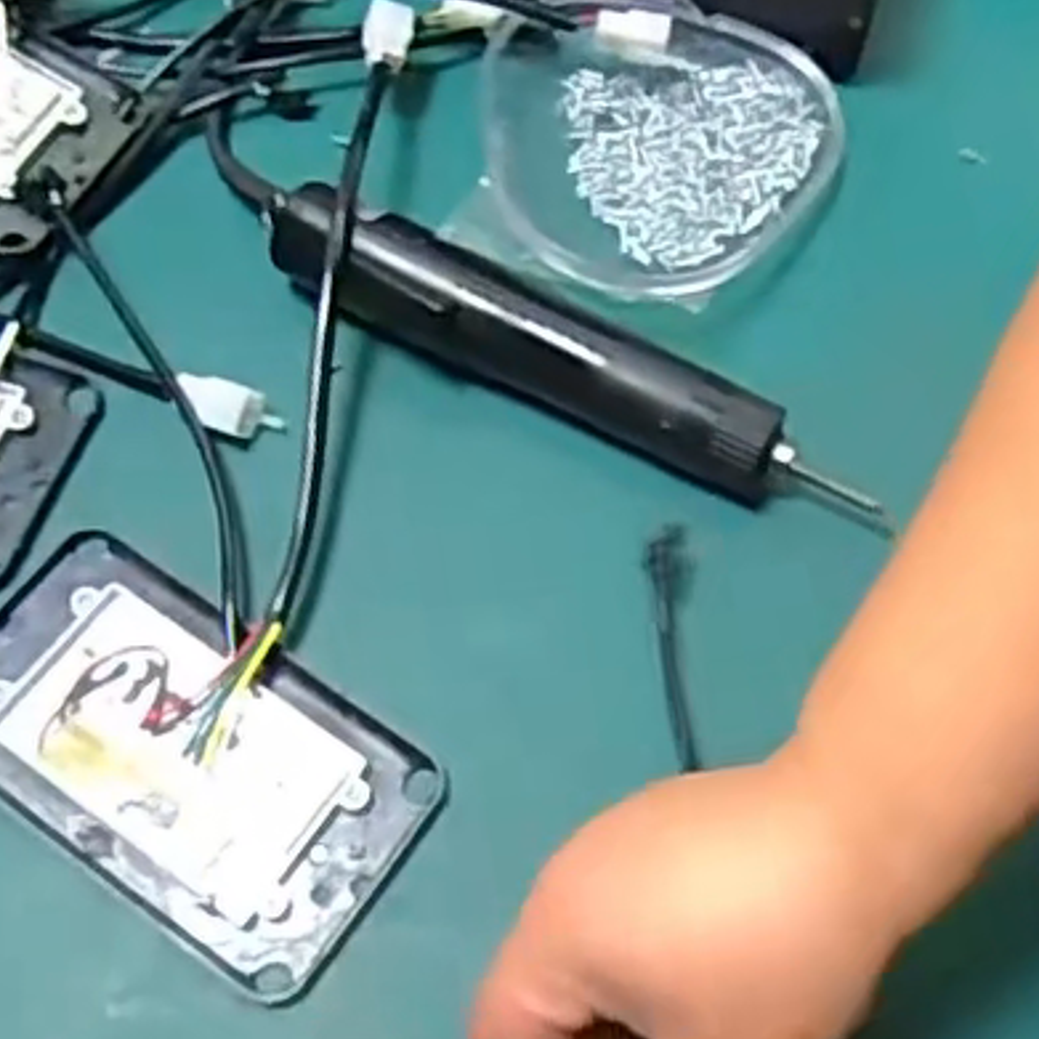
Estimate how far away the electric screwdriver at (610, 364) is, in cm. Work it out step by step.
Edge pixels: (267, 213), (888, 526)
Physical size across the line of sight ≈ 24.6 cm
Apparent size = √((888 - 267)² + (526 - 213)²) = 695 px
Focal length ≈ 1490 px
Depth = focal length × physical size / apparent size = 1490 × 24.6 / 695 = 52.7 cm
